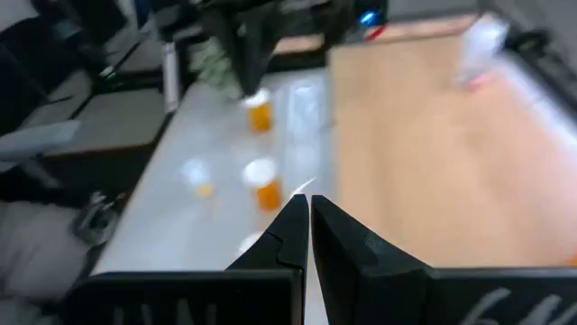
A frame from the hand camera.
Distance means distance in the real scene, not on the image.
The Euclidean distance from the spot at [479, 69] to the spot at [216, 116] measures 48 centimetres.
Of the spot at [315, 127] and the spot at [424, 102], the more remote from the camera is the spot at [315, 127].
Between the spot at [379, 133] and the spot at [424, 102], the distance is 7 centimetres.
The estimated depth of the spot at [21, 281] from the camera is 60 centimetres.
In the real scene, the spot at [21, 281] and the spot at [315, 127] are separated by 69 centimetres, point to point.
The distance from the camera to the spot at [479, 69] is 31 centimetres.
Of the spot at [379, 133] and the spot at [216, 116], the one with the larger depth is the spot at [216, 116].
